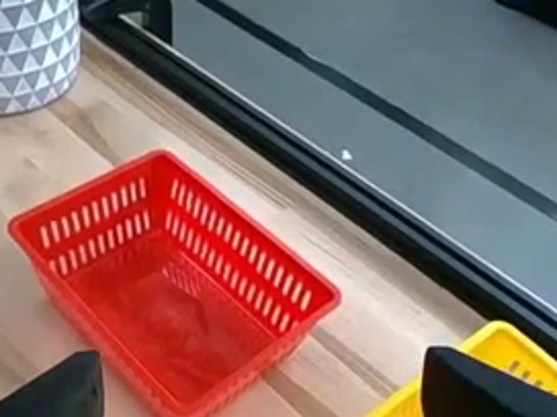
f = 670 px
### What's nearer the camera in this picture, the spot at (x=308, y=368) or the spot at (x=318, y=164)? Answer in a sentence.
It looks like the spot at (x=308, y=368) is nearer.

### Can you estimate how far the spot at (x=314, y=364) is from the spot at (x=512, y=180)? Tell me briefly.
Just about 1715 mm.

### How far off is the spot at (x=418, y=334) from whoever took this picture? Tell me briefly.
413 mm, roughly.

